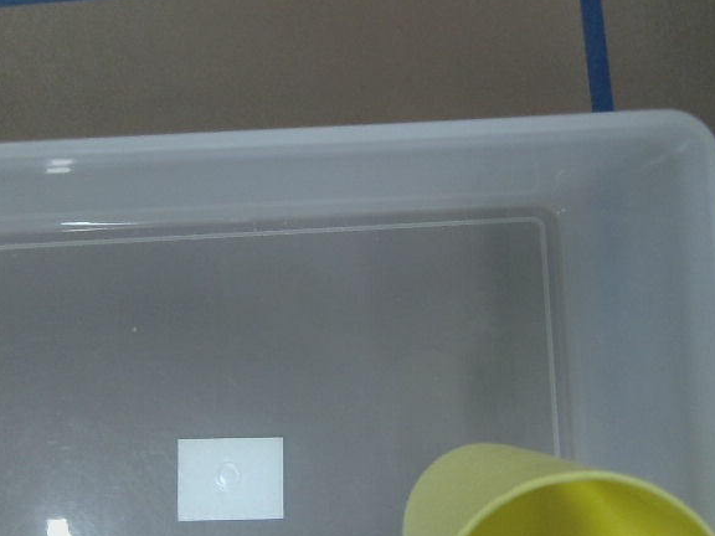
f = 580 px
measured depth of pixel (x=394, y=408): 252 millimetres
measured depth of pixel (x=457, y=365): 253 millimetres
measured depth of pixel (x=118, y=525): 248 millimetres
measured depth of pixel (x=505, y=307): 255 millimetres
